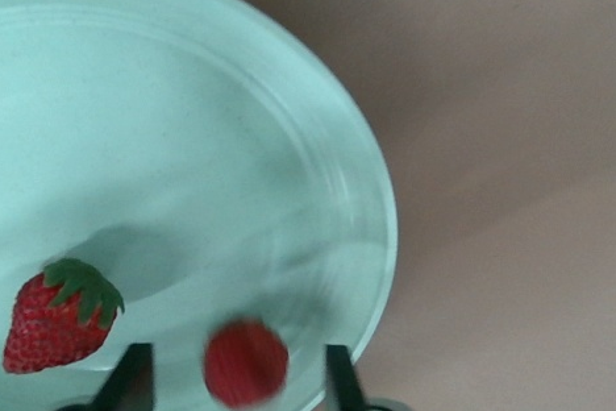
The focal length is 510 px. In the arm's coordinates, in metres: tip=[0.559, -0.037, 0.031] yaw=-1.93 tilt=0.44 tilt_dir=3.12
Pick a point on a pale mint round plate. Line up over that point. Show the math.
Pale mint round plate: at (3, 92)
Where the gripper would land: (232, 329)
Error right in the picture ≈ -0.060 m
Error up in the picture ≈ 0.086 m
Picture right, in the arm's axes = (cos(yaw), sin(yaw)) = (cos(-1.93), sin(-1.93)) = (-0.352, -0.936)
Picture up, in the arm's axes = (-sin(yaw), cos(yaw)) = (0.936, -0.352)
Move = error right × picture right + error up × picture up = -0.060 × (-0.352, -0.936) + 0.086 × (0.936, -0.352) = (0.102, 0.026) m
Target = tip + move = (0.559, -0.037) + (0.102, 0.026) = (0.661, -0.011) m
Length of the move = √(0.102² + 0.026²) = 0.105 m
Lined up before moving (within 0.02 m)? 0.105 ≥ 0.02, so no
